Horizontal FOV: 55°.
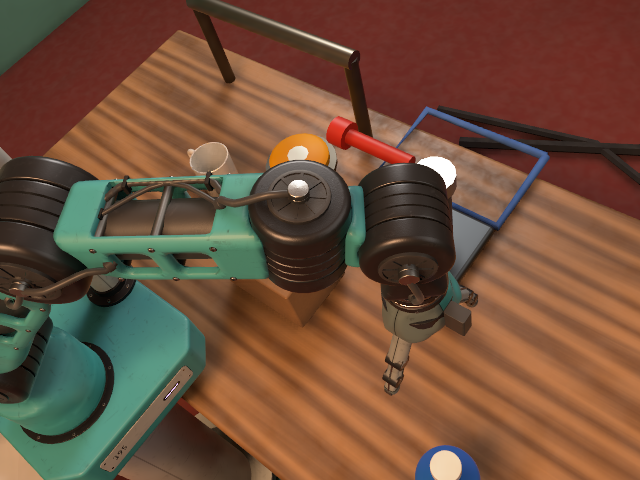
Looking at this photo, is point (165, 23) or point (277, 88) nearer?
point (277, 88)

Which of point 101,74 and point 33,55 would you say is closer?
point 101,74

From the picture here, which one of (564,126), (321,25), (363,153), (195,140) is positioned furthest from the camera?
(321,25)

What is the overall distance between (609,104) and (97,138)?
171.6 centimetres

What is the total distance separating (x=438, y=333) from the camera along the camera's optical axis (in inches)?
40.05

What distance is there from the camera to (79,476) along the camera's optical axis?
0.884m

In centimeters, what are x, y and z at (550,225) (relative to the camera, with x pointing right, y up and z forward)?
(40.6, 2.6, 108.0)

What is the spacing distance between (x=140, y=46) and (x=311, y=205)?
2732mm

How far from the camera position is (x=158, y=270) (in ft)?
1.621

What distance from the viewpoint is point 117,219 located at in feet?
1.568

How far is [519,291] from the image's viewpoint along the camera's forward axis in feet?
3.370

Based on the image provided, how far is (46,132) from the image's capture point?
268.8 cm

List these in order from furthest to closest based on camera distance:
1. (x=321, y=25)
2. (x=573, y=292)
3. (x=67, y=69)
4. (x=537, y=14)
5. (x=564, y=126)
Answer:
(x=67, y=69), (x=321, y=25), (x=537, y=14), (x=564, y=126), (x=573, y=292)

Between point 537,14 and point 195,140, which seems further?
point 537,14

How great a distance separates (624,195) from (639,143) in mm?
223

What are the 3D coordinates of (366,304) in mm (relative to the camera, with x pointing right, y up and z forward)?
(81, -113, 1072)

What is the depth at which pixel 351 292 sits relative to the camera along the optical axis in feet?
3.576

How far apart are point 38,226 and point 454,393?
2.281 feet

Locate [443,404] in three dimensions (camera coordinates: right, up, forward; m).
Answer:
(0.192, -0.256, 0.955)

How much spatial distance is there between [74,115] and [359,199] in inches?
101.14

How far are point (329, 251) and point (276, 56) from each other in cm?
235.3

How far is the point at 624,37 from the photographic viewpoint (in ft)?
7.558

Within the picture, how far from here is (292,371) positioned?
103.4cm
